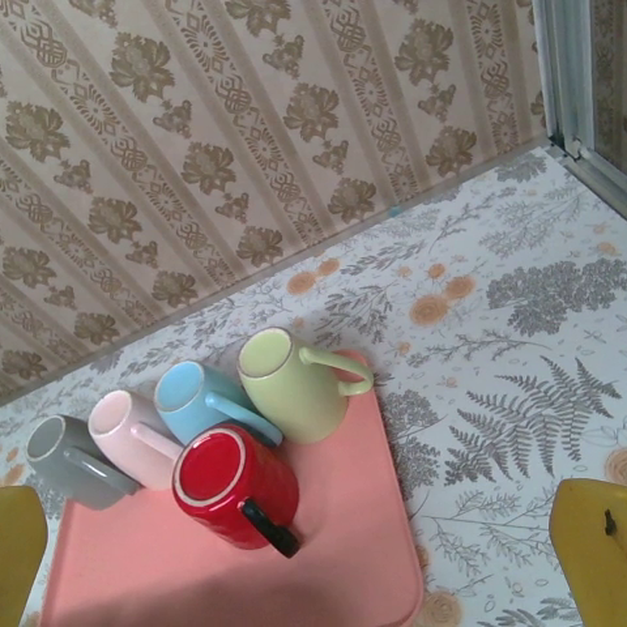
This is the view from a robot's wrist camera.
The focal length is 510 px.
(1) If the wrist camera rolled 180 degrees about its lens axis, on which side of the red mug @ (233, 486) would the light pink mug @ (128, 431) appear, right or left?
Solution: Right
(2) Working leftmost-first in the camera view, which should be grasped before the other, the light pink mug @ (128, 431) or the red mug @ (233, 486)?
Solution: The light pink mug
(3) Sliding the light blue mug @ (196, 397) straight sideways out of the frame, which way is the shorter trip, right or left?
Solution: Left
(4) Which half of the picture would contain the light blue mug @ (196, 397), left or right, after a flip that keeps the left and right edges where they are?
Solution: Left
